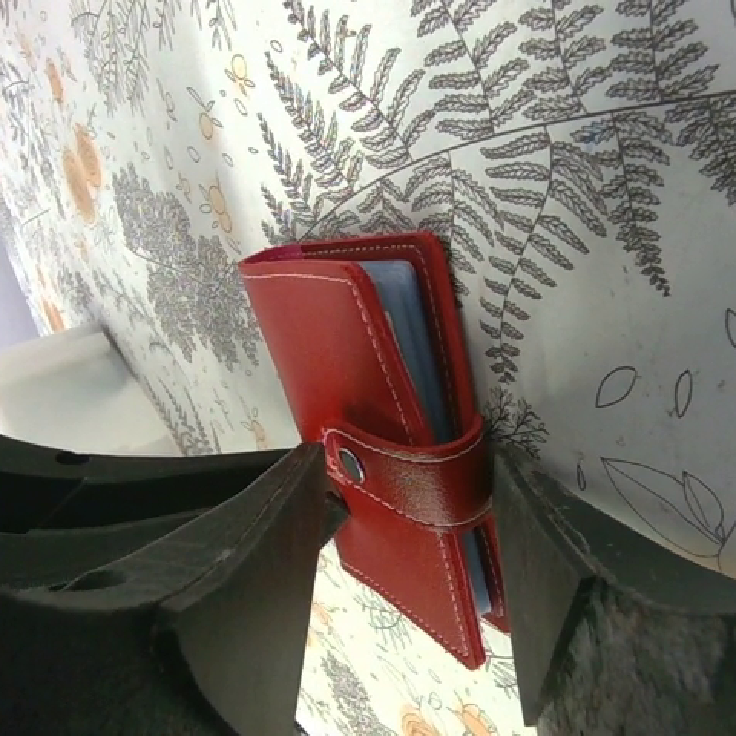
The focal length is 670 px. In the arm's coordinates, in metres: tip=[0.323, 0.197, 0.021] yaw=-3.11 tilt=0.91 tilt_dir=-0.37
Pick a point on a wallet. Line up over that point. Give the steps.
Wallet: at (408, 463)
Going straight down, the gripper lands at: (409, 457)
Offset right in the picture: about 0.003 m
Offset up in the picture: about 0.002 m
Picture right, in the arm's axes = (cos(yaw), sin(yaw)) = (cos(-3.11), sin(-3.11)) = (-1.000, -0.032)
Picture up, in the arm's axes = (-sin(yaw), cos(yaw)) = (0.032, -1.000)
Move = offset right * picture right + offset up * picture up = 0.003 * (-1.000, -0.032) + 0.002 * (0.032, -1.000) = (-0.003, -0.002) m
New position = tip + move = (0.323, 0.197) + (-0.003, -0.002) = (0.320, 0.195) m
Distance to move = sqrt((-0.003)^2 + (-0.002)^2) = 0.004 m
Lined up before the move (within 0.02 m)? 0.004 < 0.02, so yes
